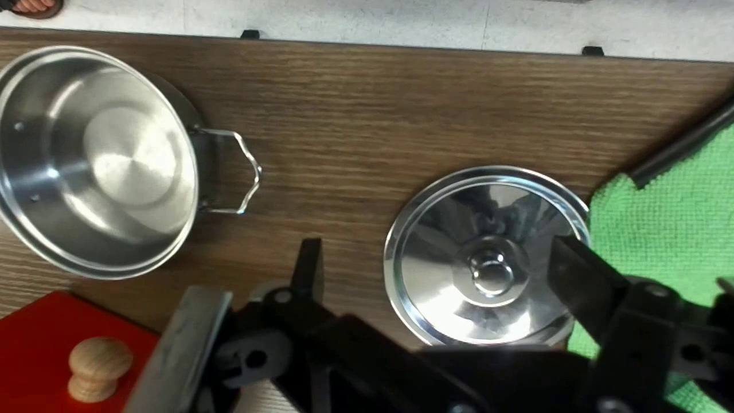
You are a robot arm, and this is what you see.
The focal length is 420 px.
Pixel <436, 248> lies at roughly 20.0 cm from the camera.
Of pixel <549, 376> and pixel <532, 294>, the one sitting further away is pixel <532, 294>.
Pixel <257, 104> lies at roughly 19.7 cm from the camera.
In this image, the depth of pixel <503, 300> is roughly 20.0 cm.
Pixel <532, 294> lies at a distance from pixel <503, 300> of about 1.3 cm.
Measured from the camera, pixel <619, 145> is 18.2 cm away.
The estimated depth of pixel <291, 158> from the camera is 20.2 cm.
